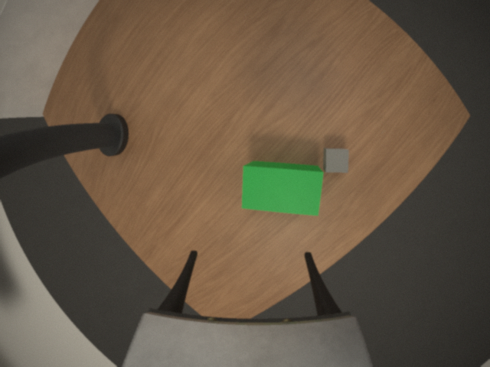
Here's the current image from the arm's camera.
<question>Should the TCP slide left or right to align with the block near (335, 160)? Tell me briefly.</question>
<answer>Right, that's it.</answer>
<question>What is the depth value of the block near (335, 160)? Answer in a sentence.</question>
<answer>The depth is 28.4 cm.</answer>
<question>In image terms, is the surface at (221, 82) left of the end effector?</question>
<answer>Yes.</answer>
